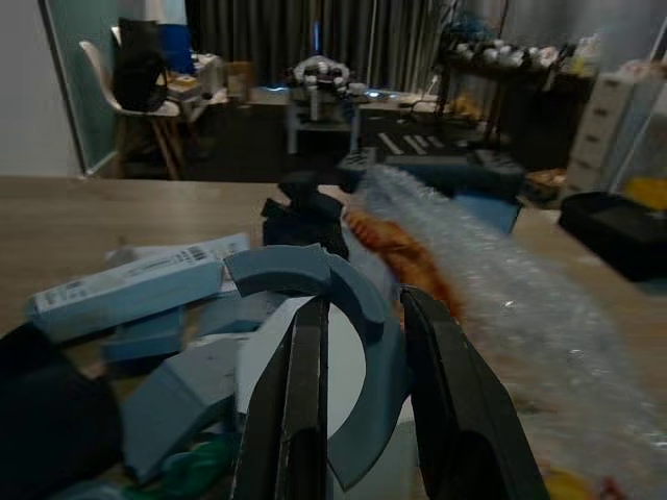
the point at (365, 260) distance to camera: 24.4 centimetres.
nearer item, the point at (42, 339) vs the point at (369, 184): The point at (42, 339).
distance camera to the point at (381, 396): 8.7 centimetres.
